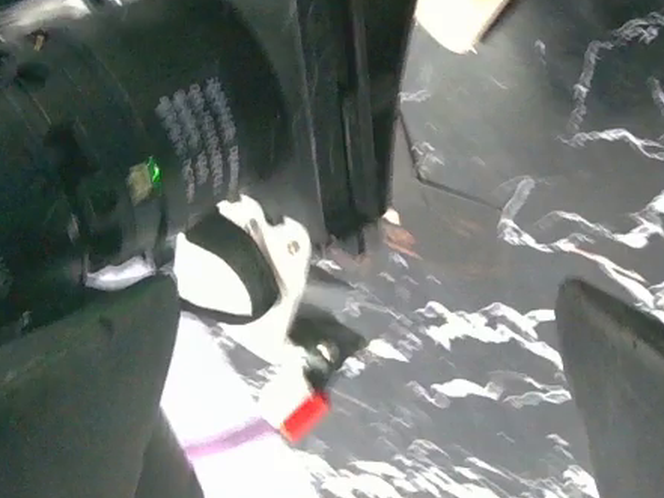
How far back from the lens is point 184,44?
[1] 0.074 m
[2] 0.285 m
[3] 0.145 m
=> [3] 0.145 m
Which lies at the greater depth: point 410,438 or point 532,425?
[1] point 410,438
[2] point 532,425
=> [1] point 410,438
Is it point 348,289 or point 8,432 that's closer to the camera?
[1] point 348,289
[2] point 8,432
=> [2] point 8,432
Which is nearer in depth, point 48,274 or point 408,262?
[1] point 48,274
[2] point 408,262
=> [1] point 48,274
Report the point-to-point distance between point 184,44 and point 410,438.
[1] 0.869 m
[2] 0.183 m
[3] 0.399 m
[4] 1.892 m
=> [3] 0.399 m
